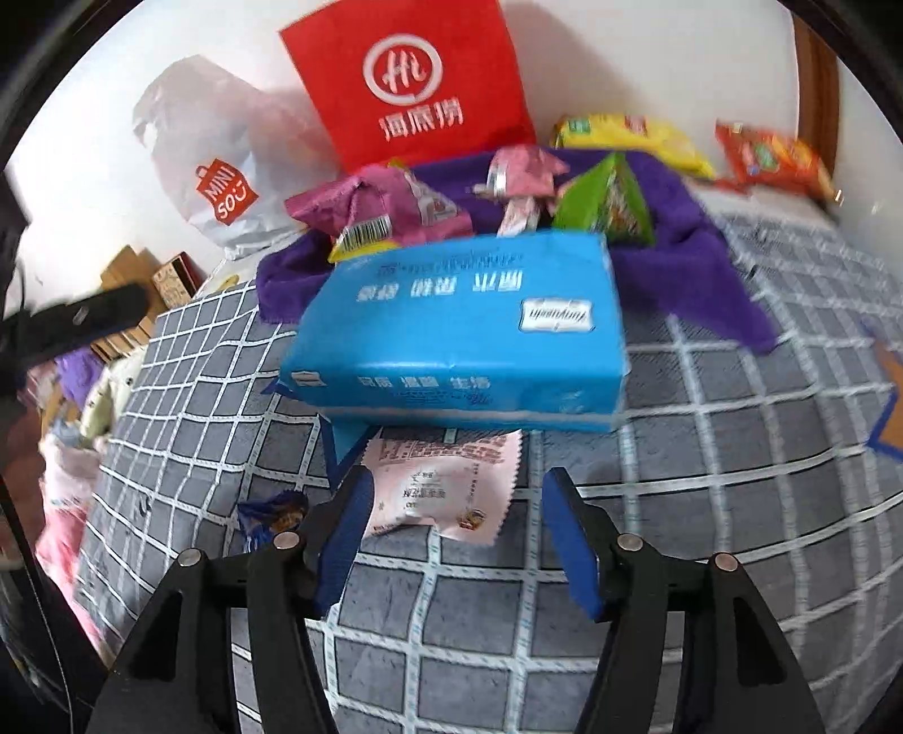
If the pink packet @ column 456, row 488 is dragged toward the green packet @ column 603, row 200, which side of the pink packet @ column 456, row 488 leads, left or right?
right

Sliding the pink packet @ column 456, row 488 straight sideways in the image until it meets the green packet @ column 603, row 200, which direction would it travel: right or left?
right

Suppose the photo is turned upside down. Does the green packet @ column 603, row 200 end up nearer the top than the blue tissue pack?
no

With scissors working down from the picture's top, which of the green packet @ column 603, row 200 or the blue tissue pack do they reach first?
the green packet

